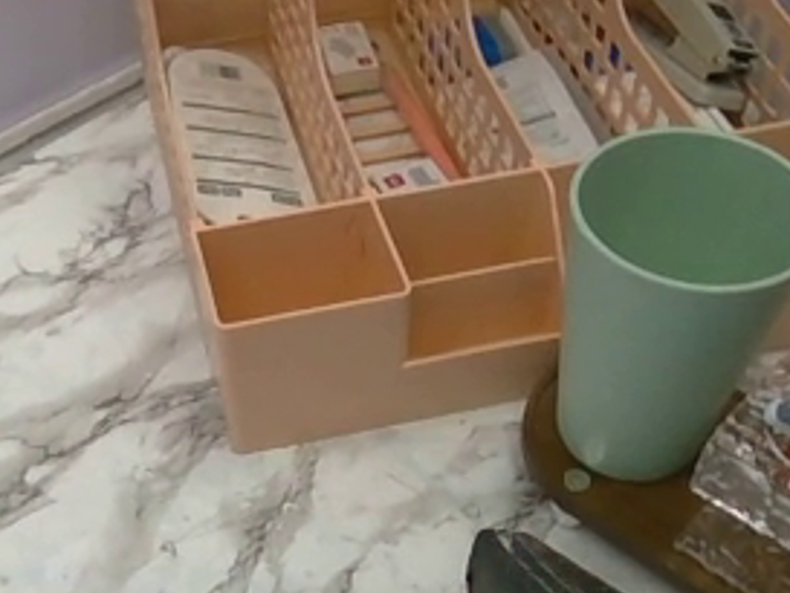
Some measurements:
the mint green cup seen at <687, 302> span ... 13.6 centimeters.
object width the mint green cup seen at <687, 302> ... 7.4 centimeters.
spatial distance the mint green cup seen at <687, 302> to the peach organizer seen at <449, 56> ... 29.1 centimeters.
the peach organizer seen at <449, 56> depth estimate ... 61.9 centimeters.
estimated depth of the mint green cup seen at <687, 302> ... 37.7 centimeters.
